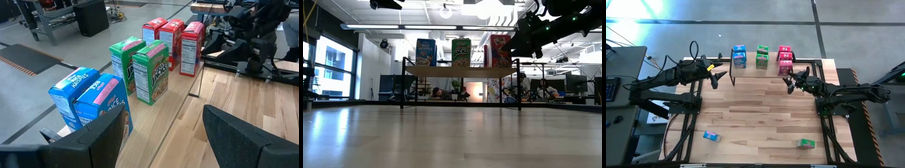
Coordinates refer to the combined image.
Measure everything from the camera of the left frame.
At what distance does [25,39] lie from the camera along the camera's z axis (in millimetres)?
3493

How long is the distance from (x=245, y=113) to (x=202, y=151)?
20.8 cm

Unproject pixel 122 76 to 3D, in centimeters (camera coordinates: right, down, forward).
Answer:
(-5.9, -1.6, 37.6)

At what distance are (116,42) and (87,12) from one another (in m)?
0.817

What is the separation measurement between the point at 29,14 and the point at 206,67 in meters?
3.681

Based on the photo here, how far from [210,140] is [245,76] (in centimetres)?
69.3

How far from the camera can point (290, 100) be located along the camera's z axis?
22.08 inches

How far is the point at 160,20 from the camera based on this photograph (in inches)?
17.89

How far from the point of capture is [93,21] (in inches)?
132.89

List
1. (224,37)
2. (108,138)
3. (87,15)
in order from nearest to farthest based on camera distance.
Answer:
(108,138) < (224,37) < (87,15)

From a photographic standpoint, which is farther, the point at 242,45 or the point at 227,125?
the point at 242,45

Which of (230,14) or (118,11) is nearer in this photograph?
(230,14)

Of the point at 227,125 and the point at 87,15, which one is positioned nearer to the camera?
the point at 227,125

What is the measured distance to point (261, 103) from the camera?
0.561 meters

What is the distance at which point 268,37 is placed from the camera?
17.92 inches

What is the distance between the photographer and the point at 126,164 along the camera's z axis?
278mm

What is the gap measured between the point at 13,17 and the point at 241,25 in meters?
5.819

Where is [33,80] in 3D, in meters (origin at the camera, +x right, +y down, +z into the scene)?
(-1.589, -0.042, 2.275)

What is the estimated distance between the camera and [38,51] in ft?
9.883

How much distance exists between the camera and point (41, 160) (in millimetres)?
37

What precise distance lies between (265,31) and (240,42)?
0.324ft

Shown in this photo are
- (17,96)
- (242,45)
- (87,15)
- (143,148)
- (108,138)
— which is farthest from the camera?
(87,15)

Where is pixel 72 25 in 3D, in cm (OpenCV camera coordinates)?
(-182.4, -137.7, 396.7)
